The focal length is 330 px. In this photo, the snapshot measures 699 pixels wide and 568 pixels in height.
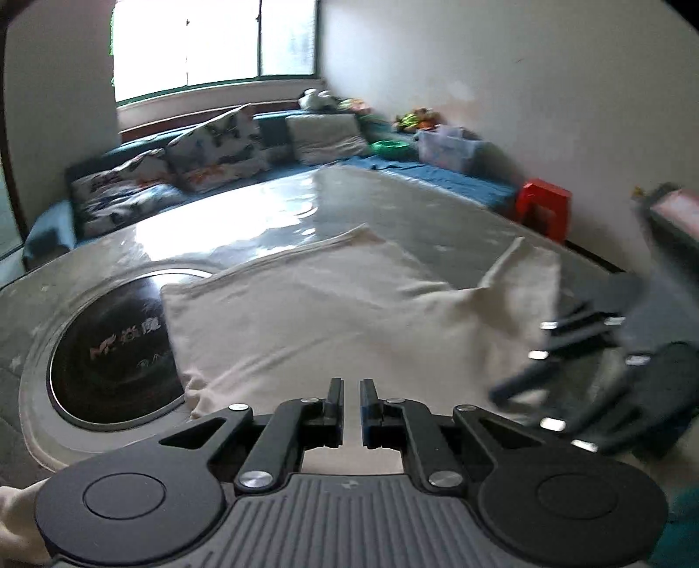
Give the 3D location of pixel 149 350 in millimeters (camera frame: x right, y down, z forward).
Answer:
(-183, 39, 251)

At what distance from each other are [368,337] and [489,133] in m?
2.21

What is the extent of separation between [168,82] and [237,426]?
3.02m

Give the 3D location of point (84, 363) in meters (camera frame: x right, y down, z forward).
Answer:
(-0.260, 0.054, 0.231)

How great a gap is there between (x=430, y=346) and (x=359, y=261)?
0.448 feet

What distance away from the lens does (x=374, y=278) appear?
31.8 cm

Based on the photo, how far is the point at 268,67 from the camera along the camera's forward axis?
92.93 inches

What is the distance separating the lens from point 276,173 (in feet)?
5.93

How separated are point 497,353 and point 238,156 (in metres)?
1.97

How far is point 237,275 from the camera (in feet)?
1.07

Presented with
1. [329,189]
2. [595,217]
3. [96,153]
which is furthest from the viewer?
[595,217]

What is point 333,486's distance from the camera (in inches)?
2.37

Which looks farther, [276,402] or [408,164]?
[408,164]

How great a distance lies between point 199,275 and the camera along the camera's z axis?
1.105ft

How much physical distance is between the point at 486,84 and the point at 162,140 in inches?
82.90

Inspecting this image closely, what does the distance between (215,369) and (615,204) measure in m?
2.17

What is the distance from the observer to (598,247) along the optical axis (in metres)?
1.61

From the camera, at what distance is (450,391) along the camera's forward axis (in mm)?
214

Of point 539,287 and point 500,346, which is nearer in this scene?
point 500,346

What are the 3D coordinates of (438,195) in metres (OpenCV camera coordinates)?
(0.152, -0.197, 0.532)

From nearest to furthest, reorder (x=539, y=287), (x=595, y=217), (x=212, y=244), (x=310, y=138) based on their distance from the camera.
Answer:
(x=539, y=287), (x=212, y=244), (x=595, y=217), (x=310, y=138)

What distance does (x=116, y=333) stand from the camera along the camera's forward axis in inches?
10.41

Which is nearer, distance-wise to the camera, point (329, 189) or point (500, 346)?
point (500, 346)
